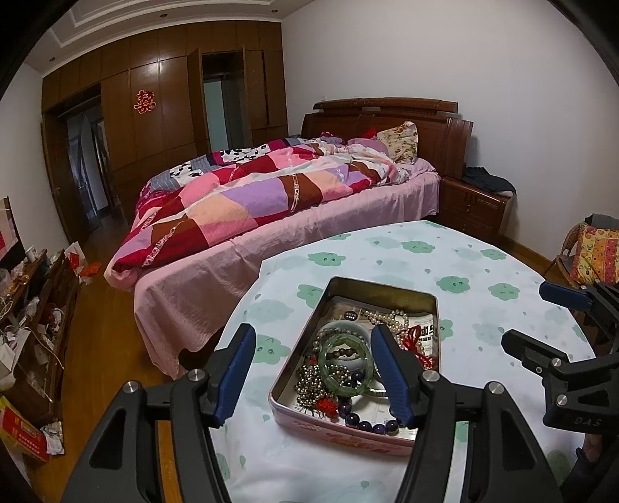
In this photo, does pixel x=283, y=93 lie less than 2 m from the point the shot was taken from?

Nope.

In this photo, does pixel x=364, y=289 lie less than 0.2 m from the point the shot was taken from?

Nope.

In this photo, does pixel x=361, y=460 lie less than 0.3 m from the point the shot was taken from?

Yep.

In this photo, does pixel x=200, y=390 lie less than 0.035 m from the point the shot was taken from?

Nope.

In this photo, does pixel x=301, y=87 lie less than 1.9 m from the point the shot was taken from?

Nope.

In this photo, does pixel x=131, y=233 lie less than 0.5 m from the point the shot was taken from?

Nope.

